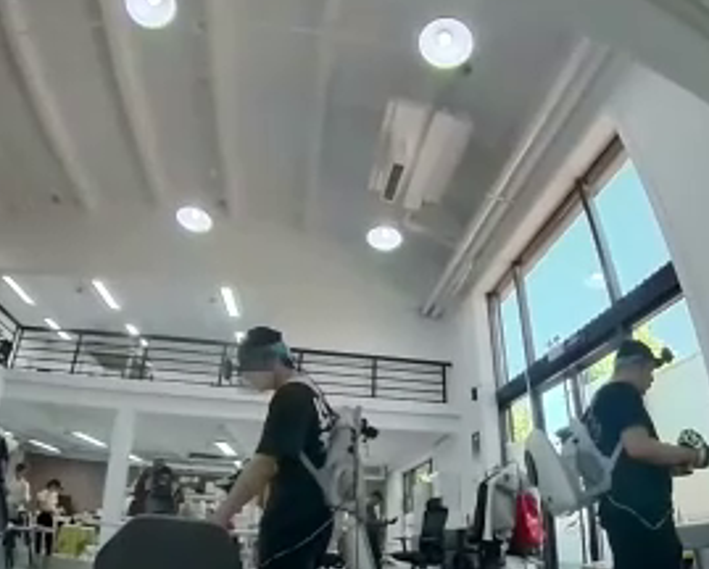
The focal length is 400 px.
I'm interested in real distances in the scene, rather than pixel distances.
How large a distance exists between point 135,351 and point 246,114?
4373 millimetres

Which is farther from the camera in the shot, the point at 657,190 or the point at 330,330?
the point at 330,330

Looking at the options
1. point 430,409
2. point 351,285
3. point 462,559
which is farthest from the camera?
point 351,285

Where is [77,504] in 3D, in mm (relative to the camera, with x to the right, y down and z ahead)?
(-5175, 3630, 5834)

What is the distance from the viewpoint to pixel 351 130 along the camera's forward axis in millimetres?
5953

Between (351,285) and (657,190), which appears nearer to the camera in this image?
(657,190)

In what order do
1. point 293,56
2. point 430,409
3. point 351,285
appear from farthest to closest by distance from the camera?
point 351,285 → point 430,409 → point 293,56

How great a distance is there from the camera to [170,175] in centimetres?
690.3

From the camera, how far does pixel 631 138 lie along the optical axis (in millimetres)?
3377

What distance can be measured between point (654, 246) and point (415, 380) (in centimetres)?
457.7

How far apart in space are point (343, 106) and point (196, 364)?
473.6cm

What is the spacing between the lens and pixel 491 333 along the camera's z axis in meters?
6.074

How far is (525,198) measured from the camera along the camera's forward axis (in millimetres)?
5014

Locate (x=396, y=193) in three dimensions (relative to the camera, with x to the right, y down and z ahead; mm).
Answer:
(538, -1211, 5329)

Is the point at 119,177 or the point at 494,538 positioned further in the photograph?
the point at 119,177

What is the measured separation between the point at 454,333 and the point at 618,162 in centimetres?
405.2

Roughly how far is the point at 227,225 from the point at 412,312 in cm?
381.9

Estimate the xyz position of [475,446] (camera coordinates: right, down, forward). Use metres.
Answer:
(1.775, 2.359, 5.313)

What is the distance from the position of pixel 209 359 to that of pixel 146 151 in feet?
11.890

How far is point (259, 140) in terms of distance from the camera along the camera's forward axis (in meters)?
6.269

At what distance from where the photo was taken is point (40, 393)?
5.594 metres

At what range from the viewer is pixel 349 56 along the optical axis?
5.042 m

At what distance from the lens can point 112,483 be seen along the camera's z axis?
509.5 cm
